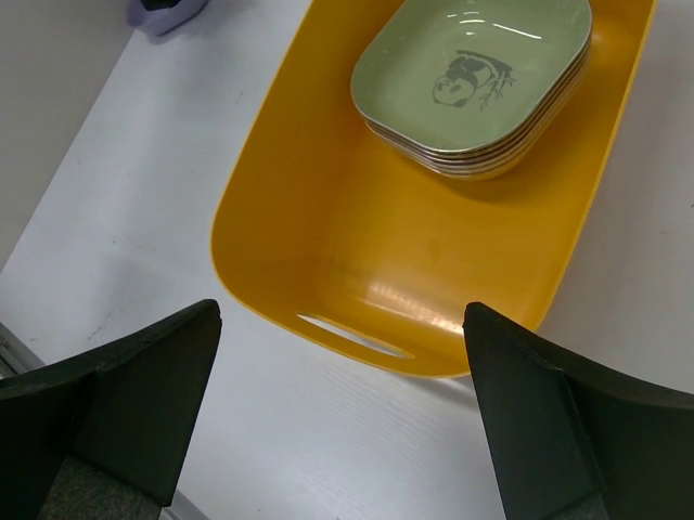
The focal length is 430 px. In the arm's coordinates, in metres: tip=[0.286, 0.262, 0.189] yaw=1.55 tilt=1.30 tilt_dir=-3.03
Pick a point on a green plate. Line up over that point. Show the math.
Green plate: pixel (453, 75)
Spot straight below the gripper: (432, 356)
Error right in the picture ≈ 0.025 m
Error up in the picture ≈ 0.216 m
Picture right, in the arm's axes = (cos(yaw), sin(yaw)) = (cos(1.55), sin(1.55)) = (0.021, 1.000)
Picture up, in the arm's axes = (-sin(yaw), cos(yaw)) = (-1.000, 0.021)
Move = error right * picture right + error up * picture up = 0.025 * (0.021, 1.000) + 0.216 * (-1.000, 0.021) = (-0.215, 0.030) m
Target = tip + move = (0.286, 0.262) + (-0.215, 0.030) = (0.071, 0.292) m
Length of the move = sqrt((-0.215)^2 + 0.030^2) = 0.217 m
Lined up already (within 0.02 m)? 0.217 >= 0.02, so no
